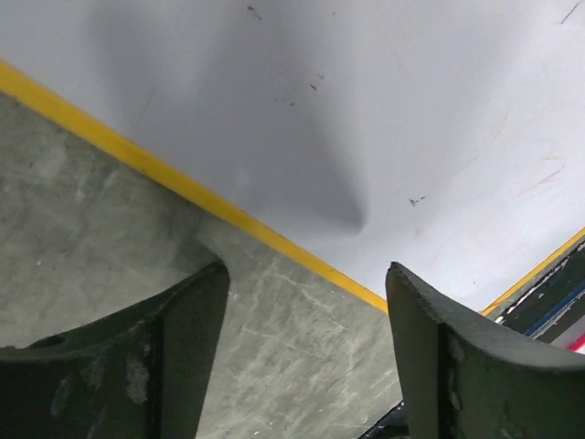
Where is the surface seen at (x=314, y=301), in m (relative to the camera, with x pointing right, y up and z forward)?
(0.011, -0.039, 0.186)

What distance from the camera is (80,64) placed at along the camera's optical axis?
0.10m

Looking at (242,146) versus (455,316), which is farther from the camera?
(242,146)

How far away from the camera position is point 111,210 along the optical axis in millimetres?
123

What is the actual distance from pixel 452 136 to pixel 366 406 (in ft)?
0.72

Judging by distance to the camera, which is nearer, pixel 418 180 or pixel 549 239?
pixel 418 180

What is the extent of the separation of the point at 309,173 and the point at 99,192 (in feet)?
0.21

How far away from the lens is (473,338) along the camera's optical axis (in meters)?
0.08

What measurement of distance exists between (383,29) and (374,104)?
0.91 inches

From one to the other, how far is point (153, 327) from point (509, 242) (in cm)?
19.6

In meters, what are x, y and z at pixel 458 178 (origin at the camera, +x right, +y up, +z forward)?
(0.071, 0.017, 0.165)

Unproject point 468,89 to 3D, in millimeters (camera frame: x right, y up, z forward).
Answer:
(63, 47, 137)

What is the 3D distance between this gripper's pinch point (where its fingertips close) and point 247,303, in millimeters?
36

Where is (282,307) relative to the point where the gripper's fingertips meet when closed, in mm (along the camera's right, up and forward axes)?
(-9, -22, 31)

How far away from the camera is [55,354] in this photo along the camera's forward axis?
66 mm

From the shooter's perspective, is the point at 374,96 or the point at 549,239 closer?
the point at 374,96

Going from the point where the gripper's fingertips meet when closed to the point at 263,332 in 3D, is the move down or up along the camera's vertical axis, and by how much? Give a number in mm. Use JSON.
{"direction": "down", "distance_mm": 35}

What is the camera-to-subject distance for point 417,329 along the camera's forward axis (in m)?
0.10

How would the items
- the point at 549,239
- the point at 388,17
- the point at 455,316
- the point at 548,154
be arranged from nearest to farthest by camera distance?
the point at 455,316 → the point at 388,17 → the point at 548,154 → the point at 549,239

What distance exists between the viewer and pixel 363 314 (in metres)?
0.21

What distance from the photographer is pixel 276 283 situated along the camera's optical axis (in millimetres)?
169

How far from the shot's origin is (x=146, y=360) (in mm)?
84

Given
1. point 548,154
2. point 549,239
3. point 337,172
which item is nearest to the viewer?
point 337,172

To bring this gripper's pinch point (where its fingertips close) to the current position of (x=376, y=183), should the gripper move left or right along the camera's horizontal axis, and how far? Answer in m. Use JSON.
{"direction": "right", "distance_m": 0.028}

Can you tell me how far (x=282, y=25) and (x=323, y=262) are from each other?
96 millimetres

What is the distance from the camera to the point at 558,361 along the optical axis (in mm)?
59
